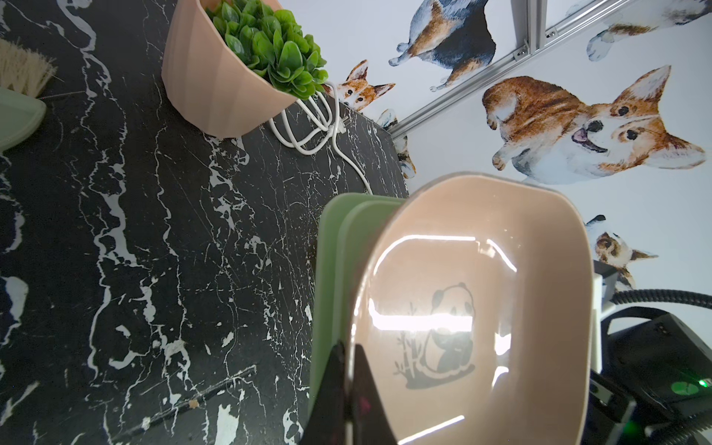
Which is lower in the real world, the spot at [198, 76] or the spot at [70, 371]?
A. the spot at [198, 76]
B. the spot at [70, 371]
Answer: B. the spot at [70, 371]
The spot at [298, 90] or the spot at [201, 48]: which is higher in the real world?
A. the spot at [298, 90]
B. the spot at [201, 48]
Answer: A. the spot at [298, 90]
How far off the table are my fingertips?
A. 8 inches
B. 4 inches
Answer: A. 8 inches
